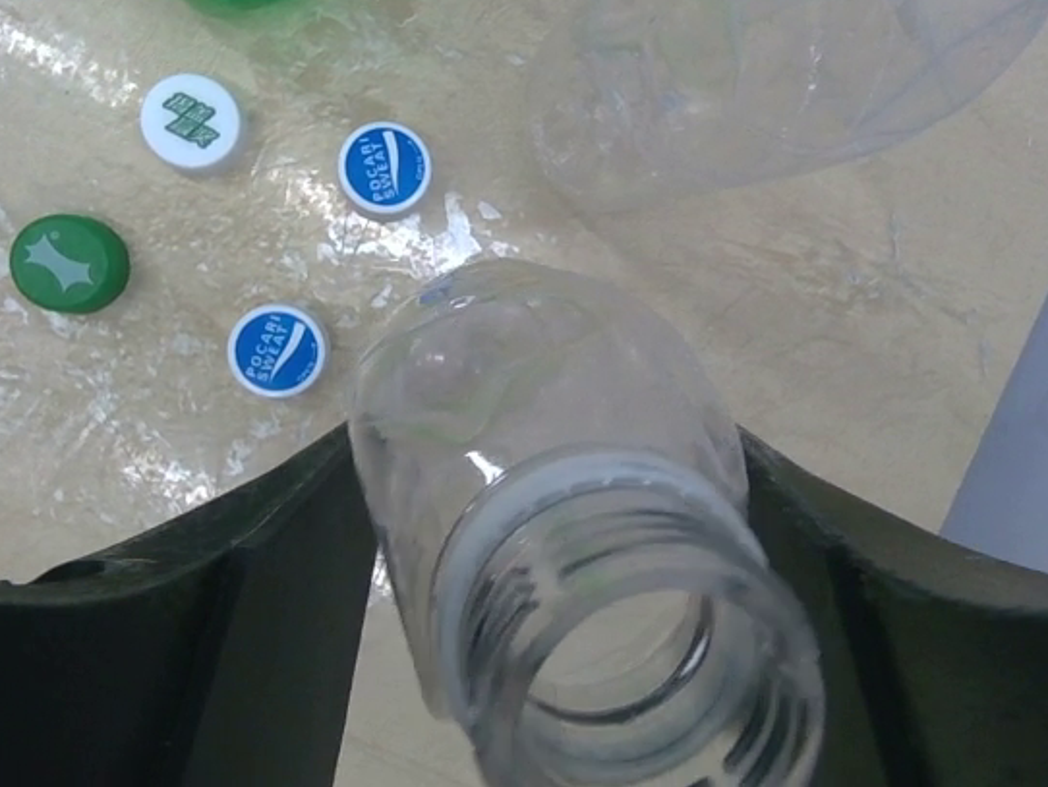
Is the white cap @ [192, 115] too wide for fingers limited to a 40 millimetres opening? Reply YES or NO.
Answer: NO
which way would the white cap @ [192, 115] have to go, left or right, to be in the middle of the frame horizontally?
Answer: right
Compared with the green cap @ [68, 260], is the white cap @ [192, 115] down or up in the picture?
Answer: up
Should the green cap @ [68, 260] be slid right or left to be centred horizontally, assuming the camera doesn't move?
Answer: right
